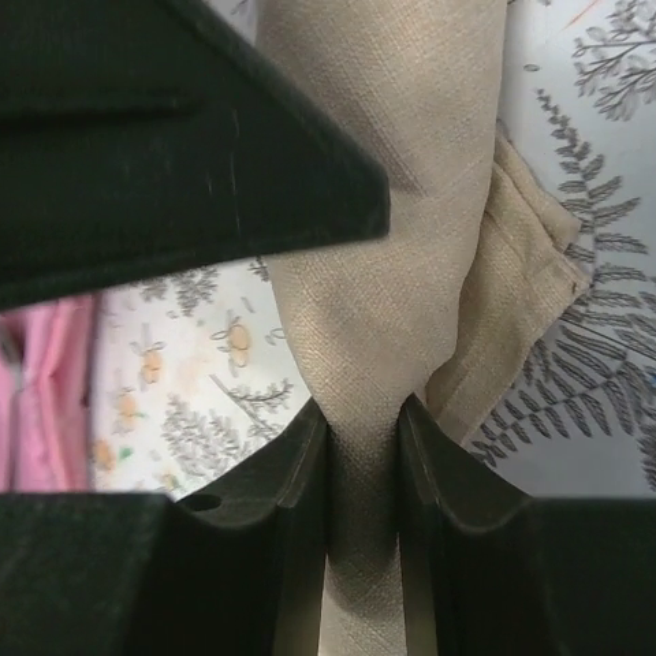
Prompt: The gripper must shift which way to line up with the beige napkin at column 444, row 304, left or right?
Response: right

